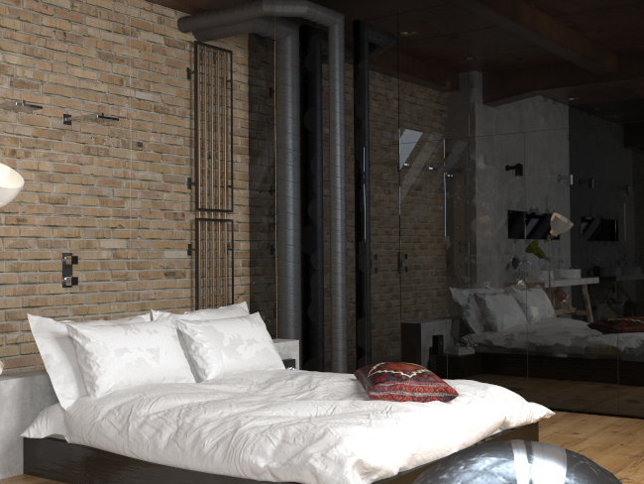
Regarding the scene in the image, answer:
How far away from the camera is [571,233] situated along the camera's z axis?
6.16m

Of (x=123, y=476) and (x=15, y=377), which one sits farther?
(x=15, y=377)

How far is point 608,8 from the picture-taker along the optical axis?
6.01 metres

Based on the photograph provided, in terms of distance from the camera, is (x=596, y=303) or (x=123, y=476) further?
(x=596, y=303)

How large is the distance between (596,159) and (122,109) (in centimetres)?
321

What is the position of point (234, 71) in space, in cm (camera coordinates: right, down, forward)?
(-62, -121, 625)

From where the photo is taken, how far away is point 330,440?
11.6ft

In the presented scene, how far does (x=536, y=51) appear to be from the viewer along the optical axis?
6.33 metres

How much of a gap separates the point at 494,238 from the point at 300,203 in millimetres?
1856

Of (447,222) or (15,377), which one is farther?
(447,222)

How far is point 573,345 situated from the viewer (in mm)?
6146

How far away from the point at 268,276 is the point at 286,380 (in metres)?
1.65

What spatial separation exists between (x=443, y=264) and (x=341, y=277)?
848mm

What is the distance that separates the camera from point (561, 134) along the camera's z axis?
621cm

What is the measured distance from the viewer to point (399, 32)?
702 centimetres

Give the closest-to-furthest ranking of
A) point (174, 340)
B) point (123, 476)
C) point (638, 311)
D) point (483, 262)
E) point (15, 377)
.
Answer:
point (123, 476)
point (15, 377)
point (174, 340)
point (638, 311)
point (483, 262)

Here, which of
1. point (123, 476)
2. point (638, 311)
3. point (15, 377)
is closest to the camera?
point (123, 476)

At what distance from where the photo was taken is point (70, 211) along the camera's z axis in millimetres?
5109

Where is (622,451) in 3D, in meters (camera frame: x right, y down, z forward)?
(1.68, 1.17, 4.87)

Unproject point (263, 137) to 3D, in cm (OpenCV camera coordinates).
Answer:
(-43, -77, 649)

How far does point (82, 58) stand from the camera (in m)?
5.20

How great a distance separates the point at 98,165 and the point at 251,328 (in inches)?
53.5

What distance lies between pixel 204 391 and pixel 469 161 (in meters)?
3.01
